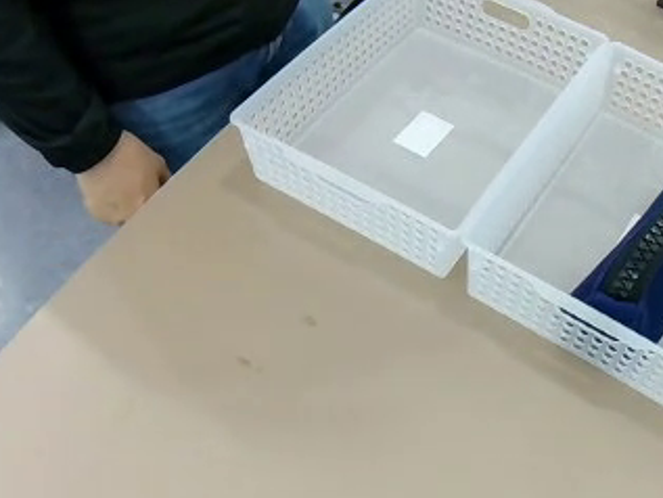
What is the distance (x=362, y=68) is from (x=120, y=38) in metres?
0.231

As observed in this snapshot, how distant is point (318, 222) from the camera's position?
0.626 meters

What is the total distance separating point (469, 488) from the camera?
48.9 centimetres

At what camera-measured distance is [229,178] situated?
0.659 m

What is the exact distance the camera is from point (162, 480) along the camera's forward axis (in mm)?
502

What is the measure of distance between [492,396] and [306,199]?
0.225m

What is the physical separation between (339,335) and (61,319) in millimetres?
225

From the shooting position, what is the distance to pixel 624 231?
23.94 inches

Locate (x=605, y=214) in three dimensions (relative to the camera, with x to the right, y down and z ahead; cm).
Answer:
(23.3, -3.3, 61.9)

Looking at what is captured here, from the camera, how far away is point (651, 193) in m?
0.633

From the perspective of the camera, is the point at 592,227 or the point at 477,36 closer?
the point at 592,227

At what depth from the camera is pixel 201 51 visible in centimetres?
73.4

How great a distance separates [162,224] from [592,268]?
0.359m

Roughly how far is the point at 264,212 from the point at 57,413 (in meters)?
0.235

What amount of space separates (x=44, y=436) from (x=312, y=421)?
0.661ft

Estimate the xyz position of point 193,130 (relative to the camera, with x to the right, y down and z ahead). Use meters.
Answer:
(-0.153, -0.132, 0.823)

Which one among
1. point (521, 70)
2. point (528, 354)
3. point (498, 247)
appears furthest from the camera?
point (521, 70)

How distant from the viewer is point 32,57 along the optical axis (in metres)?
0.592

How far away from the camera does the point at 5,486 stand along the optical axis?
50.0 centimetres

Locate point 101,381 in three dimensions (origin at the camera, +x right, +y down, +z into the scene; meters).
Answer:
(-0.175, 0.097, 0.547)

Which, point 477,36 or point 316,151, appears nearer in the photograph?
point 316,151

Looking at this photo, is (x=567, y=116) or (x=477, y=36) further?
(x=477, y=36)

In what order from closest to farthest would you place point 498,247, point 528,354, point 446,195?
point 528,354, point 498,247, point 446,195
